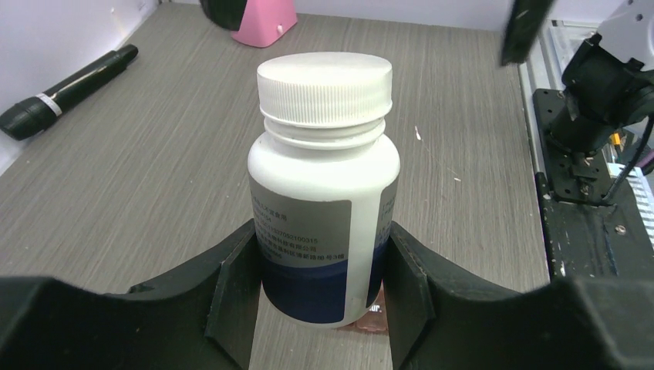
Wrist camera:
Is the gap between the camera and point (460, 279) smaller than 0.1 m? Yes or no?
Yes
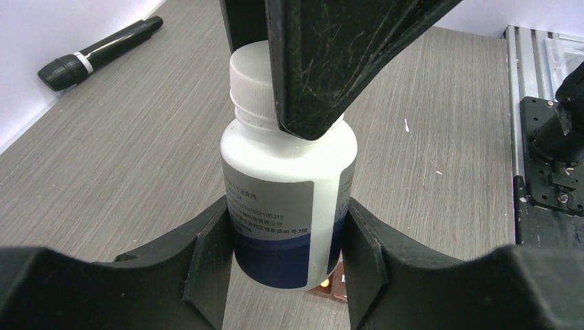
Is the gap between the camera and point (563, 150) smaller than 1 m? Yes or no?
Yes
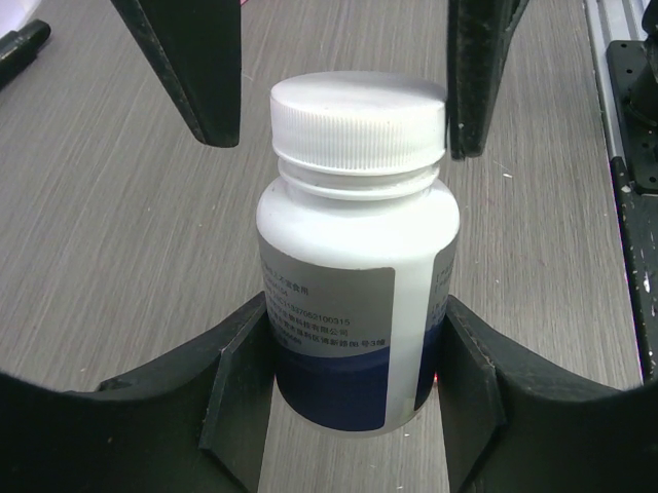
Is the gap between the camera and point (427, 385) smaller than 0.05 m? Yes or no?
No
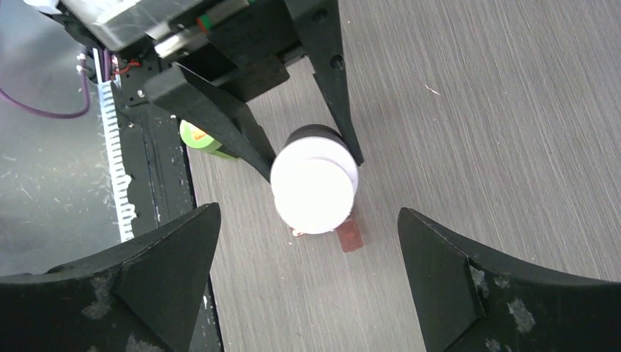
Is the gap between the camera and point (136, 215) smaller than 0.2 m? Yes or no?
No
